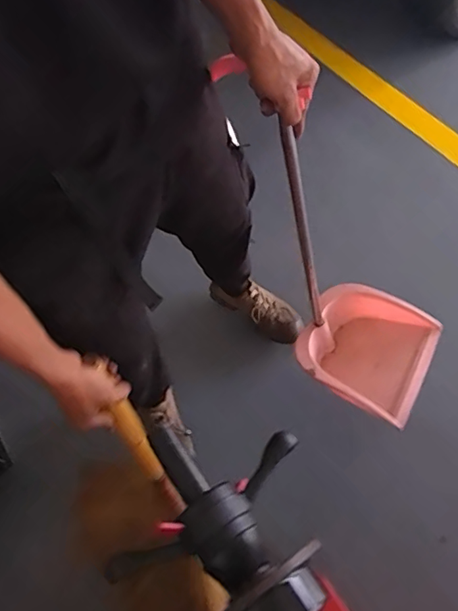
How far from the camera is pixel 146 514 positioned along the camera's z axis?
3.791 ft

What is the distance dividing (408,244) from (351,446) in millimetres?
701

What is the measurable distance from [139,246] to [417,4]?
1.688 metres

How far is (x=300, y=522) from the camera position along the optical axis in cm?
117.3

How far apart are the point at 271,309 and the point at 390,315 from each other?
33.8cm

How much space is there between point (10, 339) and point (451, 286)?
1.379m

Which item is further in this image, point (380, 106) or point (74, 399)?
point (380, 106)

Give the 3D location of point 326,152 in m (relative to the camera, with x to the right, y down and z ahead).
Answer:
(0.334, -0.526, 1.713)

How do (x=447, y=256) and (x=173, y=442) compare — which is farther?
(x=447, y=256)

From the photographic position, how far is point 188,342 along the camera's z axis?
1.365m

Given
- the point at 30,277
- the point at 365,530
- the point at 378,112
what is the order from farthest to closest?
the point at 378,112 > the point at 365,530 > the point at 30,277

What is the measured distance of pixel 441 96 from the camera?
72.49 inches

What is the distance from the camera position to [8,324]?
21.44 inches

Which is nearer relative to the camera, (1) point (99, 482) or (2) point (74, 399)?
(2) point (74, 399)

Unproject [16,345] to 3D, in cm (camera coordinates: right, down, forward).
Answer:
(-24.0, 4.5, 56.2)

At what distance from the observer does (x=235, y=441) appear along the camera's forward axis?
1.274 metres

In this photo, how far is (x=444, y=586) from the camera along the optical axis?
111.3cm

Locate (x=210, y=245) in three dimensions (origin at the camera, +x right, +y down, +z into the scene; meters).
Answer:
(-0.035, -0.115, 0.958)

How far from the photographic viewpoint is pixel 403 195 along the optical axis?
1.662m

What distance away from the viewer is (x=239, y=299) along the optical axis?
132.7cm

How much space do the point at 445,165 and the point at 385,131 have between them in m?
0.238

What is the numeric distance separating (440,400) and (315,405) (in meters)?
0.367

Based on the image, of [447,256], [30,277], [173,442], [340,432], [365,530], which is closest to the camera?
[30,277]
